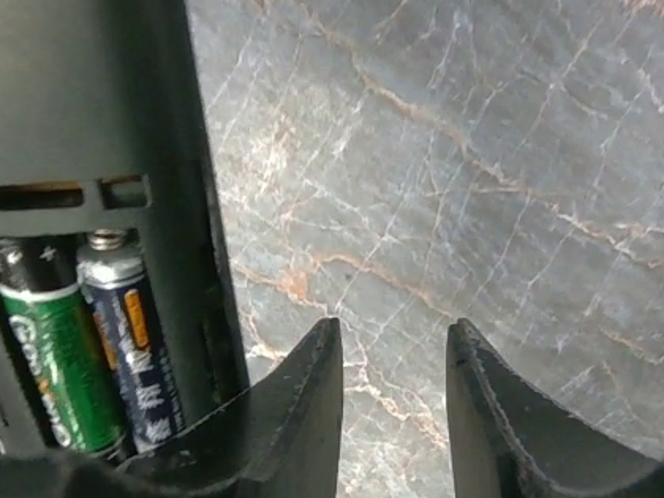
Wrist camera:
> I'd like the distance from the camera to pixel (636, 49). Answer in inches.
About 7.7 inches from the camera.
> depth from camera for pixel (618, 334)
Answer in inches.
Roughly 8.3 inches.
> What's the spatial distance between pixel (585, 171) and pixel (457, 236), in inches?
I get 1.8 inches.
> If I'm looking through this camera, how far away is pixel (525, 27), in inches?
I'd estimate 8.1 inches.
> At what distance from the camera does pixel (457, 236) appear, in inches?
I'd say 8.7 inches.
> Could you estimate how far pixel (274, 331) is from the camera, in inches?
The camera is 9.6 inches from pixel (274, 331).
